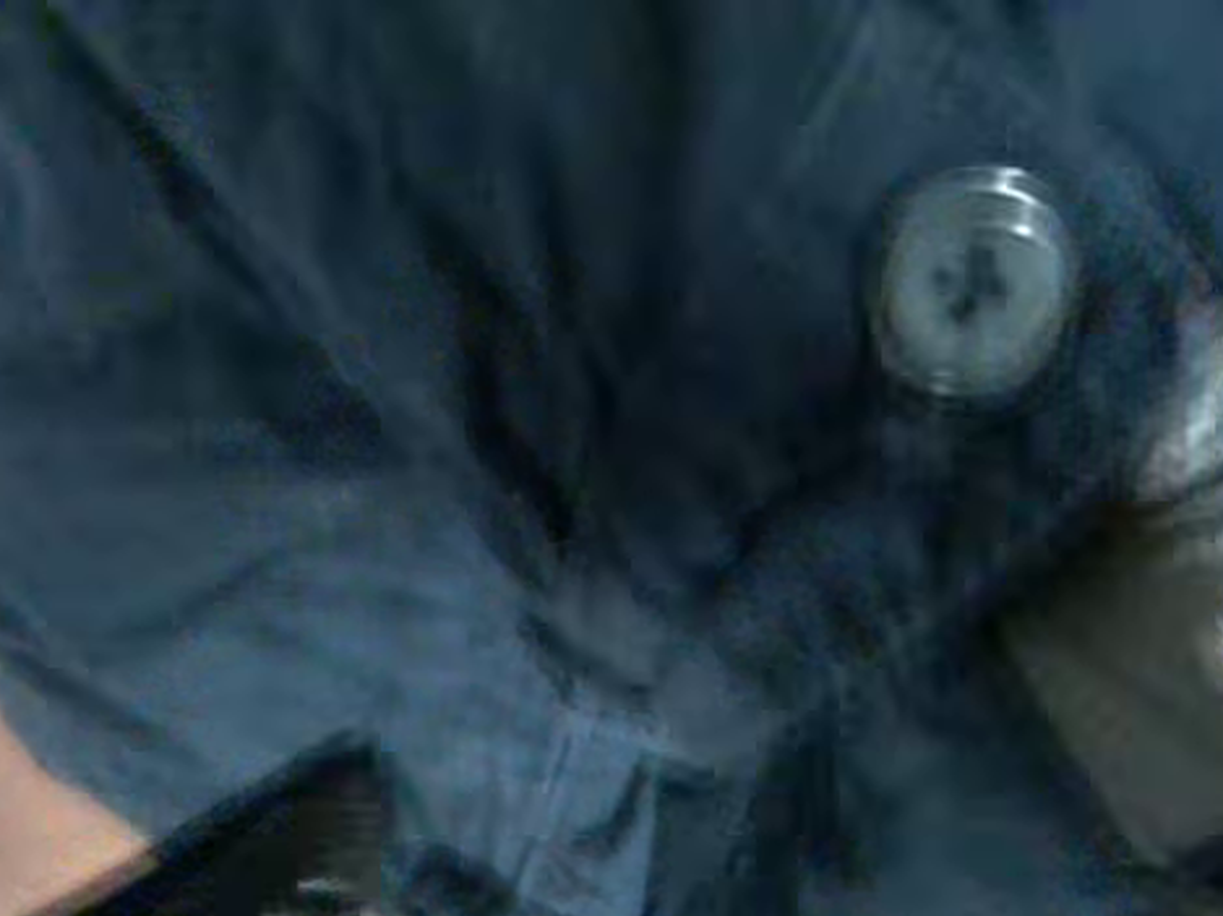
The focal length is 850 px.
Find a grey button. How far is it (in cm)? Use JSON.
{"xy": [971, 275], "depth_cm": 12.0}
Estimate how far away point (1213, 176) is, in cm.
10.8
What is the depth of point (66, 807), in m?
0.412
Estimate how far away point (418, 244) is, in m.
0.171
